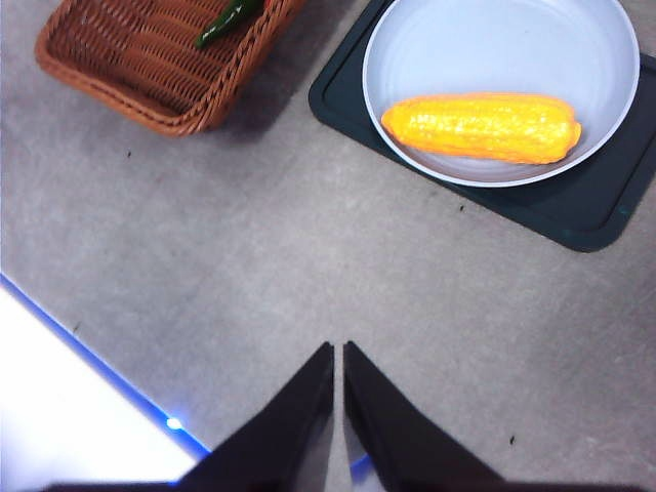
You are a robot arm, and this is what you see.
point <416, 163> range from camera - 0.343 metres
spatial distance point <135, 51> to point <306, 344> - 0.332 metres
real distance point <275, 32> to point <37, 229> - 0.279 metres
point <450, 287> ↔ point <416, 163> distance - 0.095 metres
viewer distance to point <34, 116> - 0.464 metres
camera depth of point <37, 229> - 0.426 metres
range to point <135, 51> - 0.452 metres
